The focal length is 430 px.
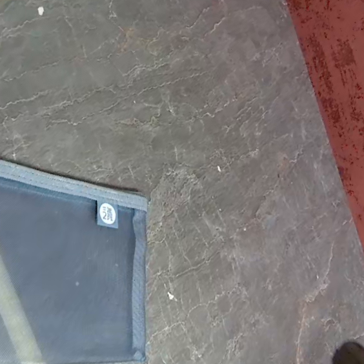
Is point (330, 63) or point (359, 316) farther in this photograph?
point (330, 63)

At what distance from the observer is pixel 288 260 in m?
0.525

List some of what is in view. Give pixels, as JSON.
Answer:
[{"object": "blue mesh pouch", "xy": [54, 273]}]

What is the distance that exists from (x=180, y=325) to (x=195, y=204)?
0.102 m

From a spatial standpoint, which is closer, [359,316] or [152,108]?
[152,108]

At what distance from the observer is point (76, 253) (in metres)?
0.318

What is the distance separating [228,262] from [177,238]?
0.073m

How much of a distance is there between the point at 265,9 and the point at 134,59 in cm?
29.1

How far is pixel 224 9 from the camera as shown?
0.532m

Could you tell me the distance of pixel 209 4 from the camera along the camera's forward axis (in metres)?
0.511

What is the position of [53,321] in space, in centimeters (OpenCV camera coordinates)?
(-8.8, 8.6, 29.6)

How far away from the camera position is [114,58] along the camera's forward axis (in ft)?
1.245

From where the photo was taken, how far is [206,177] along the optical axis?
44.6 centimetres

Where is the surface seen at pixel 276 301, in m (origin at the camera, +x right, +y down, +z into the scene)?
(0.093, 0.112, 0.492)

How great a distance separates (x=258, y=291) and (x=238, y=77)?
224 millimetres

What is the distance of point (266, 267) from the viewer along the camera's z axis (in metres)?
0.492

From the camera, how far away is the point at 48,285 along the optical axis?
0.297 m

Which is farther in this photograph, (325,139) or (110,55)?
(325,139)
